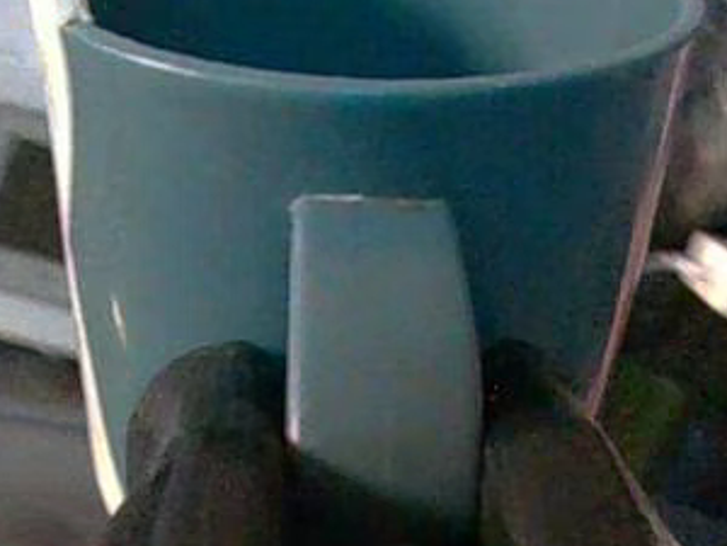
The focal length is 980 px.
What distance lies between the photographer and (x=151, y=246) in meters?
0.096

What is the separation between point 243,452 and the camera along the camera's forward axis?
0.070m

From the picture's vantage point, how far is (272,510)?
6.6 centimetres

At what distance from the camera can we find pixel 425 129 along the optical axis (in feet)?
0.280

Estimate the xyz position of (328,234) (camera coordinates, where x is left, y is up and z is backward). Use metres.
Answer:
(0.003, 0.003, -0.082)

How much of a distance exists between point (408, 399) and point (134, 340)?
0.139 ft

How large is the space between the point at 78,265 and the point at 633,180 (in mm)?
63

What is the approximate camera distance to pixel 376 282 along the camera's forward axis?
0.078m

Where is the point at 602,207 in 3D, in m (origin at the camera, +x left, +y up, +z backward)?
(-0.024, 0.007, -0.102)

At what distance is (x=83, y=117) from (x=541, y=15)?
7.7cm

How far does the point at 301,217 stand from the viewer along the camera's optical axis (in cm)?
8.4

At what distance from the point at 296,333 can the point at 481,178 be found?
0.96 inches

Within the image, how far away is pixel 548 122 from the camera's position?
90 millimetres

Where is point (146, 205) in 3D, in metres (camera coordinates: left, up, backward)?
(0.021, 0.007, -0.094)

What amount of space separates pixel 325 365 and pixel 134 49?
37mm

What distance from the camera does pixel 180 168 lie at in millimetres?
90

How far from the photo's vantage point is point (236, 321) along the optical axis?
0.302 ft

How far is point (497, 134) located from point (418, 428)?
0.029 metres
